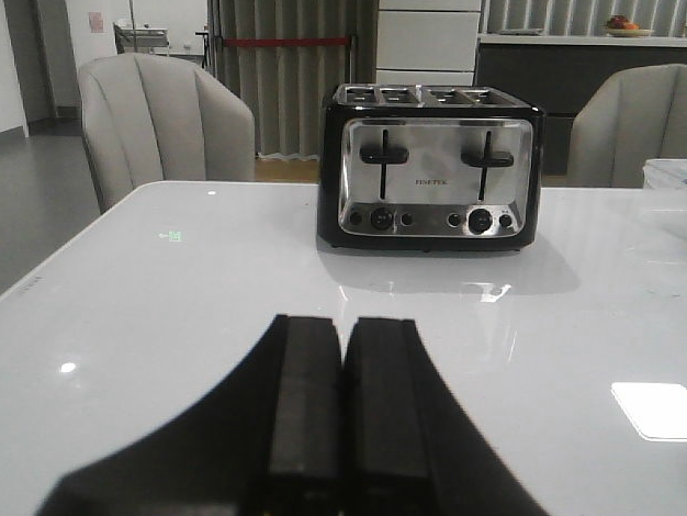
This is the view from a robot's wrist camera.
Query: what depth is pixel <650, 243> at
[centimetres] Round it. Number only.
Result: 69
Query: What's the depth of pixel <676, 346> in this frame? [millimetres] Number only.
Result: 472
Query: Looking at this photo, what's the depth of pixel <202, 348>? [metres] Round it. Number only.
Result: 0.46
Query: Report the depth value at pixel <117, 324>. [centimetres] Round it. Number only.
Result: 49
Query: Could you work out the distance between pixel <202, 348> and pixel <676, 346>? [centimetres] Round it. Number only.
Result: 41
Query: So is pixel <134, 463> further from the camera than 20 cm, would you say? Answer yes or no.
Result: no
